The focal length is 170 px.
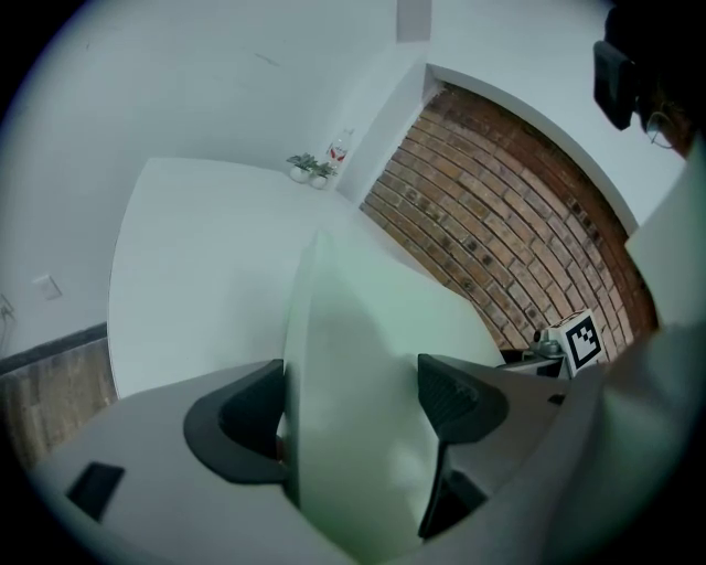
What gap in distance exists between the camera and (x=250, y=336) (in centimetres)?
11.8

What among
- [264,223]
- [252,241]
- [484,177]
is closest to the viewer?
[252,241]

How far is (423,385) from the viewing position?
7.8cm

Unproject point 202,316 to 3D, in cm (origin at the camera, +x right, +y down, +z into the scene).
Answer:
(-12.1, 2.9, 10.5)

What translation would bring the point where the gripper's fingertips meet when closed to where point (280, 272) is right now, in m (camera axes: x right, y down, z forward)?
(-0.092, -0.062, 0.075)

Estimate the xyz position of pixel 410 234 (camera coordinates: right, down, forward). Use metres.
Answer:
(0.254, -0.198, 0.698)

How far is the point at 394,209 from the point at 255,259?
685mm

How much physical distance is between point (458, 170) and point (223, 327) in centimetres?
81.2

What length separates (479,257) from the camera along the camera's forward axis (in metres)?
0.557

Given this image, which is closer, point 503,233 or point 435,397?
point 435,397

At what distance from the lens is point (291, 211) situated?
12.08 inches

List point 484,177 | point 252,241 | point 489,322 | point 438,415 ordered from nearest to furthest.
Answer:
point 438,415 < point 252,241 < point 484,177 < point 489,322

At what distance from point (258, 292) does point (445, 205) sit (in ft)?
2.328

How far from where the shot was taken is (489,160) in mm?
446

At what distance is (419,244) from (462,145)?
1.504 ft

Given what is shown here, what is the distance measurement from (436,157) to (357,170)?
335mm

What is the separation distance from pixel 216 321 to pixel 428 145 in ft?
2.841

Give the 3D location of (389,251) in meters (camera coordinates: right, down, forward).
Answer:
(0.099, -0.077, 0.437)

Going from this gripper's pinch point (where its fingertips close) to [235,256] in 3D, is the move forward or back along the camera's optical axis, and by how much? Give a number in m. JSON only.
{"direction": "forward", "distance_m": 0.053}

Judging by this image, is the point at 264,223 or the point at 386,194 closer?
the point at 264,223

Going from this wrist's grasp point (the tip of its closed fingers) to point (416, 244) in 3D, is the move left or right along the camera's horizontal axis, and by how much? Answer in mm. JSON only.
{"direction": "right", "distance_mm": 268}

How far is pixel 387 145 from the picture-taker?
610 mm

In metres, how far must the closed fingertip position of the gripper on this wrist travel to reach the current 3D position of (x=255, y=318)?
0.097

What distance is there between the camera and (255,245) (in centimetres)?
19.1

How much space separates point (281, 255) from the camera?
0.205 m

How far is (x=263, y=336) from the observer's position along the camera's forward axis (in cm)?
12.4
